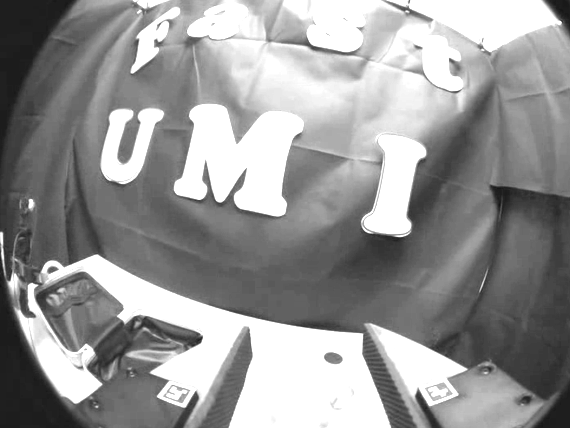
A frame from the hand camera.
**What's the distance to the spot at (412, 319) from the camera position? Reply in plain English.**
75.9 cm.

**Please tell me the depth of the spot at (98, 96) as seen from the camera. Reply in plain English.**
Maybe 81.7 cm.

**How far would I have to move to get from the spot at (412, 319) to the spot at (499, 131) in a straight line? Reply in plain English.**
82.1 cm

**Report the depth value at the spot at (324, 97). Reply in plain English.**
The depth is 71.6 cm.

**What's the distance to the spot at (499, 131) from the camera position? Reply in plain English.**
Estimated at 68.7 cm.

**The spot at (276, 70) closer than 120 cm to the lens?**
Yes

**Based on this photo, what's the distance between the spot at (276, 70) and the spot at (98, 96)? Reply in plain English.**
About 75.5 cm, straight-line.

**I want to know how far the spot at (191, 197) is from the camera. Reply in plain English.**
Close to 80.2 cm.

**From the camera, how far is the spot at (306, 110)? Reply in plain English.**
Approximately 72.3 cm.

